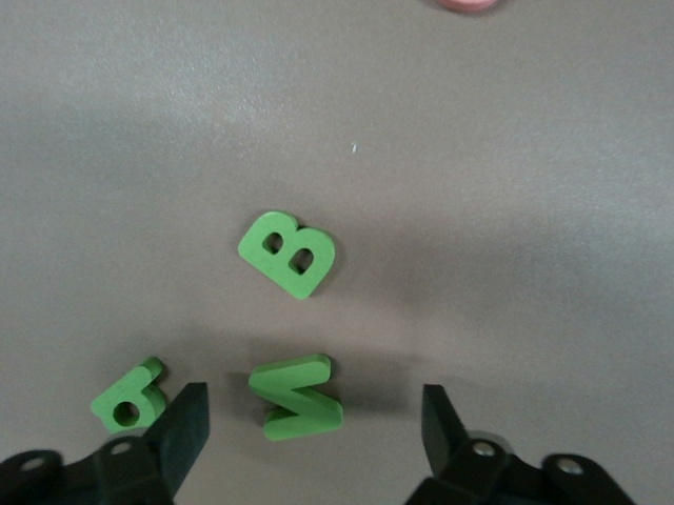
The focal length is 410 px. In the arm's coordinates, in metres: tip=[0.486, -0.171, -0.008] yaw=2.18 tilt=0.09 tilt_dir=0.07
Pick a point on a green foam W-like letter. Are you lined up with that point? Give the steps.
Green foam W-like letter: at (308, 412)
Where the gripper would land: (314, 411)
Gap right in the image ≈ -0.003 m
Gap up in the image ≈ 0.003 m
Image right, in the arm's axes = (cos(yaw), sin(yaw)) = (cos(2.18), sin(2.18)) = (-0.572, 0.820)
Image up, in the arm's axes = (-sin(yaw), cos(yaw)) = (-0.820, -0.572)
Move = gap right × image right + gap up × image up = -0.003 × (-0.572, 0.820) + 0.003 × (-0.820, -0.572) = (-0.001, -0.004) m
Goal = tip + move = (0.486, -0.171) + (-0.001, -0.004) = (0.485, -0.175) m
Distance to move = √((-0.001)² + (-0.004)²) = 0.004 m
Lined up (within 0.02 m)? 0.004 < 0.02, so yes
